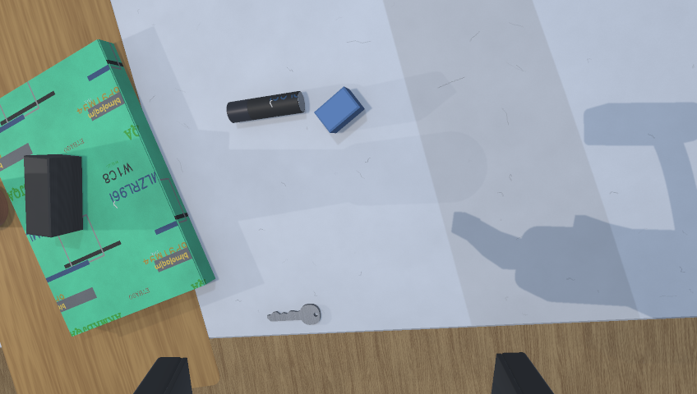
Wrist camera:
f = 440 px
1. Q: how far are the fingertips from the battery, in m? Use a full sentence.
The distance separating the battery from the fingertips is 0.286 m.
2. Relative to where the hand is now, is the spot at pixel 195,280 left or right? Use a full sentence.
To grasp the spot at pixel 195,280, the jaws have to slide left.
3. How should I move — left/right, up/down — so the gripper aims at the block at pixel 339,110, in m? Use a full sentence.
The sideways and vertical offset from the gripper's axis to the block at pixel 339,110 is 0.001 m left and 0.036 m up.
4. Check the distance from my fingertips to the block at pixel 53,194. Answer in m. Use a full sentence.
The distance separating the block at pixel 53,194 from the fingertips is 0.373 m.
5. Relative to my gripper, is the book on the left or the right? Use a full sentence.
In this image, the book sits on the gripper's left.
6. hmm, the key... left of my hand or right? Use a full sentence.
The lateral correction needed for the key is to the left.
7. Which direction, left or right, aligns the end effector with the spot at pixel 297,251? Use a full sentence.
To reach the spot at pixel 297,251, the hand has to go left.
